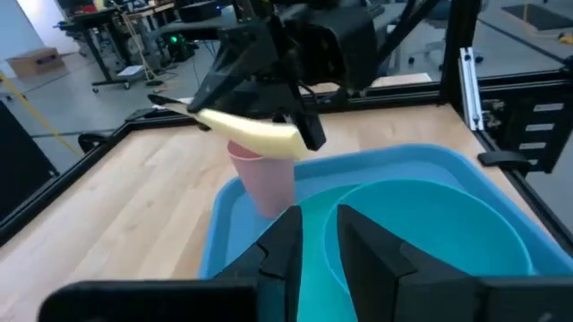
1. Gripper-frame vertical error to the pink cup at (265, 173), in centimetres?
down 6.9 cm
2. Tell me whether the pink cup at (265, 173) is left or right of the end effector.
left
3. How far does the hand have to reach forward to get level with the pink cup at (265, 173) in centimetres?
21.3 cm
